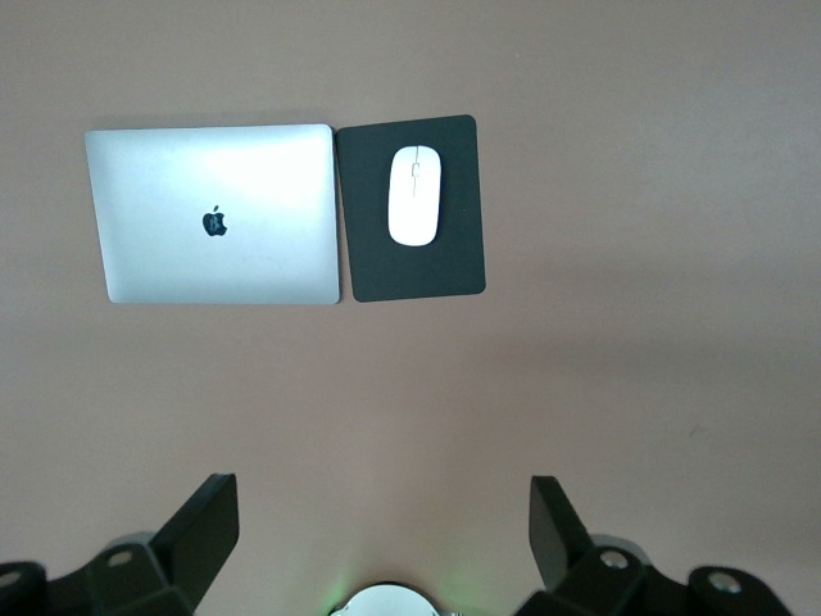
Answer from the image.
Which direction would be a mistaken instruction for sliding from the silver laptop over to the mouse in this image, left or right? left
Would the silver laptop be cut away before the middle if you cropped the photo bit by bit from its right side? no
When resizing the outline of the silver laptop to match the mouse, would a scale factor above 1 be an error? yes
